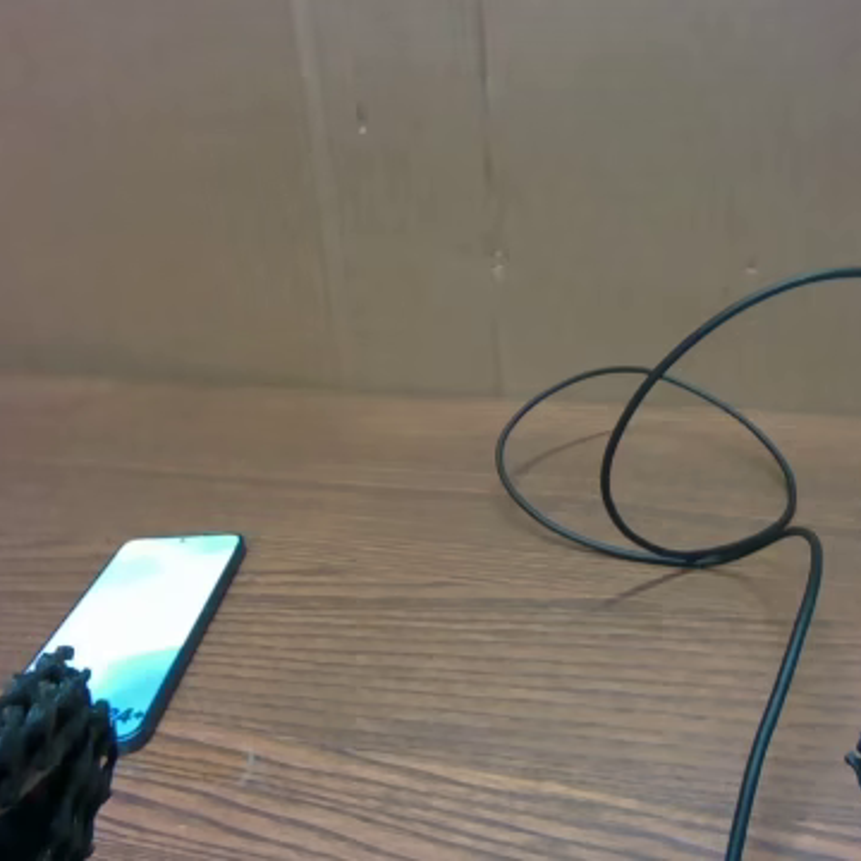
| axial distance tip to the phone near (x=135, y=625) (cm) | 24.2 |
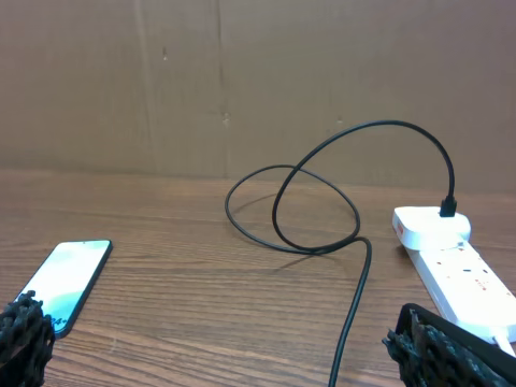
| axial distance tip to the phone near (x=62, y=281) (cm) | 24.2 |
